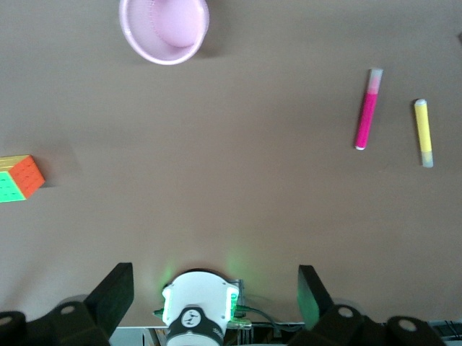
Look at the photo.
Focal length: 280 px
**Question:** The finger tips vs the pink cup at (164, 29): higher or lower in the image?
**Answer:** The finger tips are lower in the image.

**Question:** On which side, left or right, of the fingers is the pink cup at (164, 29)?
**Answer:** The pink cup at (164, 29)? left.

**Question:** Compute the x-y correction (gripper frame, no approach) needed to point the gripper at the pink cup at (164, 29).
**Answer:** Move 0.085 m left and 0.244 m up.

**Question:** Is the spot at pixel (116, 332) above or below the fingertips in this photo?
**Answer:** The spot at pixel (116, 332) appears below the fingertips in the photo.

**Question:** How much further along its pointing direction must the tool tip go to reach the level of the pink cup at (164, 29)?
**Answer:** 0.239 m along the approach axis.

